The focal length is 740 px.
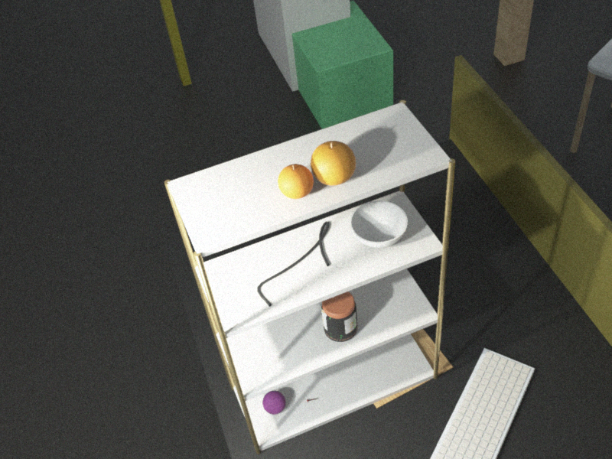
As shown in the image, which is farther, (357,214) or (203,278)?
(357,214)

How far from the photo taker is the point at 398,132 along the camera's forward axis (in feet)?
4.474

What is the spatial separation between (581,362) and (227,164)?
105.7cm

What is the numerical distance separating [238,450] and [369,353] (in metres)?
0.405

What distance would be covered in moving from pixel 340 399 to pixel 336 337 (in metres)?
0.261

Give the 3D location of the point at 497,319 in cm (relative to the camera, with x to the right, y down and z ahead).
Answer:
(50.2, 23.5, 194.2)

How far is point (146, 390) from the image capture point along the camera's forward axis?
268.1 cm

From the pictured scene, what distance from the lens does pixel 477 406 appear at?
176.7 centimetres

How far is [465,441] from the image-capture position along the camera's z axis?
170.8 centimetres

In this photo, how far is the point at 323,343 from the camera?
64.58 inches

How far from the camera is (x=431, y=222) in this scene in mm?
2189

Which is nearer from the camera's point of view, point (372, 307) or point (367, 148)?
point (367, 148)

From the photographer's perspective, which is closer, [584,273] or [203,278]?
[203,278]

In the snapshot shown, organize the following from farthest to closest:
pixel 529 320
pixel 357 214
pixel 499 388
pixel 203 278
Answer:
pixel 529 320
pixel 499 388
pixel 357 214
pixel 203 278

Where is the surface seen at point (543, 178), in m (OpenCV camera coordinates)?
(0.616, -0.132, 1.922)

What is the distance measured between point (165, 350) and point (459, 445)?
1.396 metres

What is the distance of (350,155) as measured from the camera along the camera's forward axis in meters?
1.248

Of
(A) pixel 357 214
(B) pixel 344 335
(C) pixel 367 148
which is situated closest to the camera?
(C) pixel 367 148

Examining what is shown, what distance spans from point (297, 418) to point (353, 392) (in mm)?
151

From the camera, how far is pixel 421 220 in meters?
1.535

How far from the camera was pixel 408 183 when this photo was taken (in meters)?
2.305

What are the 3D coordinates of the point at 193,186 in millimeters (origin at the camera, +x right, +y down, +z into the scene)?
(-201, -77, 1318)

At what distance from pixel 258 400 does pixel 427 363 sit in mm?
429
